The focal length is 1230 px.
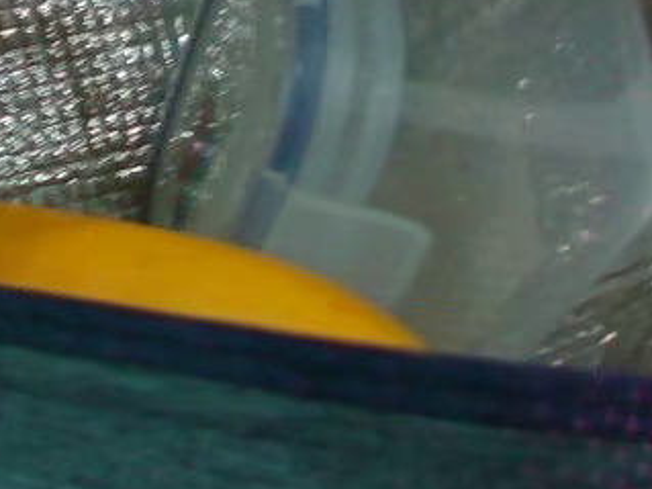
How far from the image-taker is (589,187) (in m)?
0.22

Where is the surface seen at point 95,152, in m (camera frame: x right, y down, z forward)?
(-0.056, -0.023, 0.299)

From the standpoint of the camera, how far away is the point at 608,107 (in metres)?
0.22

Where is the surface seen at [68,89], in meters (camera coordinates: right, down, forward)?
(-0.062, -0.038, 0.297)

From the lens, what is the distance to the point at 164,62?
29.9 cm

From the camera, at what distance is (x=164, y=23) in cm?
29.7

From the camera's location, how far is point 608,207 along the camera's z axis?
0.715 feet

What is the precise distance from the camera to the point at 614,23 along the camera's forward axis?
0.754 feet

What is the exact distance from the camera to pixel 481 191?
0.21 meters

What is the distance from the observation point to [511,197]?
8.48 inches

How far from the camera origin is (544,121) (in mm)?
215
